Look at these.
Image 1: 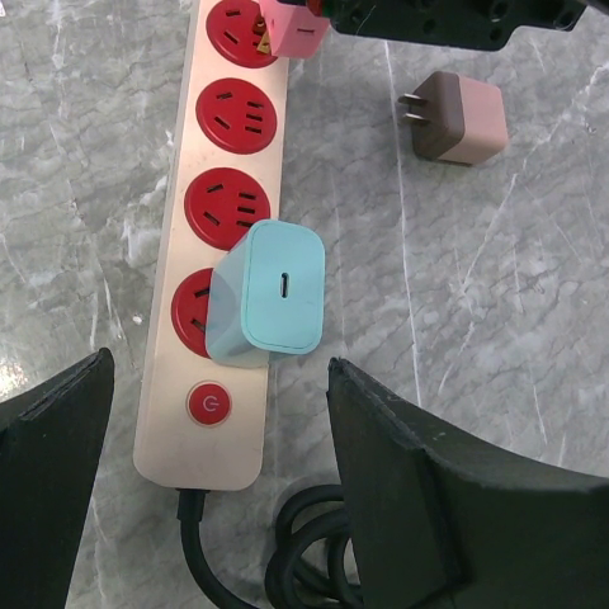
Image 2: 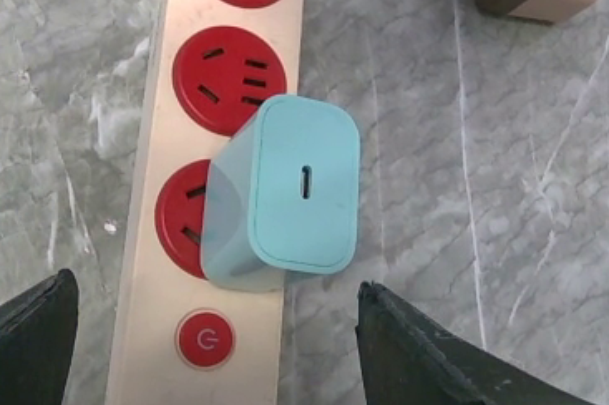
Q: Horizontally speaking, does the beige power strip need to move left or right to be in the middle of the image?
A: Right
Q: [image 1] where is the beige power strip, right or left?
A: Left
